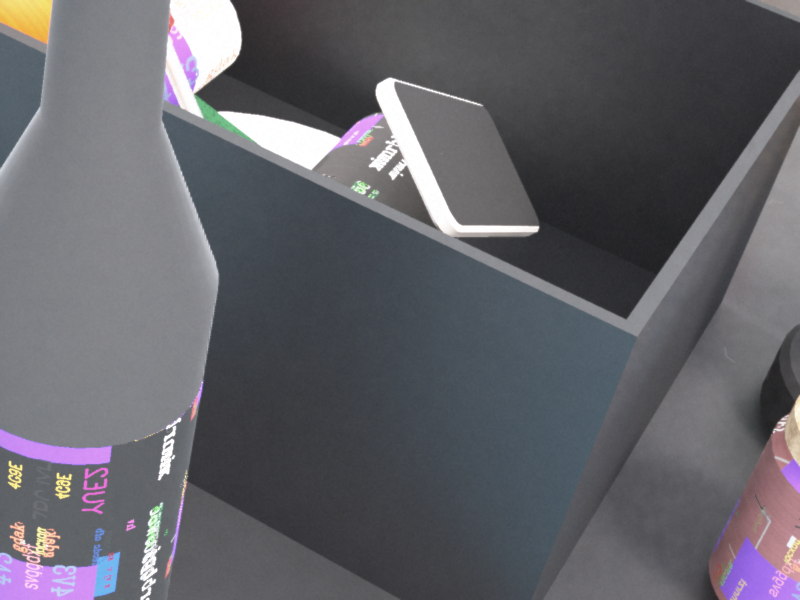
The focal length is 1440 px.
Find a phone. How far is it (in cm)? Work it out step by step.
Location: (457, 162)
Edges: (424, 88), (493, 236)
Apparent span = sqrt((493 - 424)**2 + (236 - 88)**2) = 163 px
Physical span ~ 7.1 cm
Distance from the camera = focal length * physical span / apparent span = 1440 * 7.1 / 163 = 62.7 cm
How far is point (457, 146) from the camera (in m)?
0.638
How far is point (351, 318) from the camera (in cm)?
52.5
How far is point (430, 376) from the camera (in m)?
0.520
